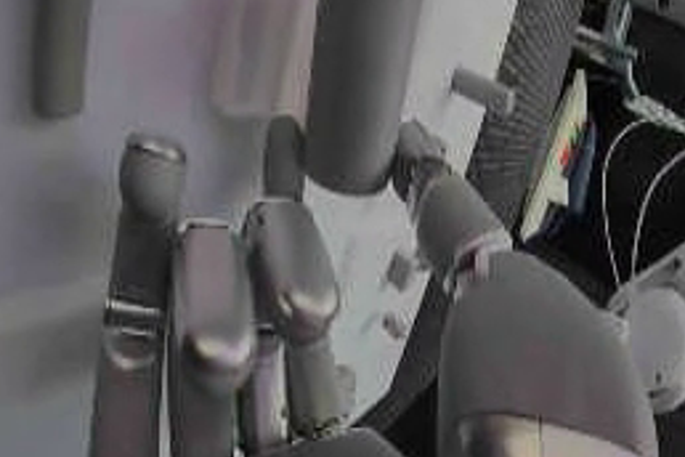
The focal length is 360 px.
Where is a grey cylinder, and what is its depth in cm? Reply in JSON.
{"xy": [367, 14], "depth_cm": 10.1}
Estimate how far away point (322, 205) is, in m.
0.195
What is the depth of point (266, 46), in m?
0.121
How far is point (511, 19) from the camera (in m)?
0.293
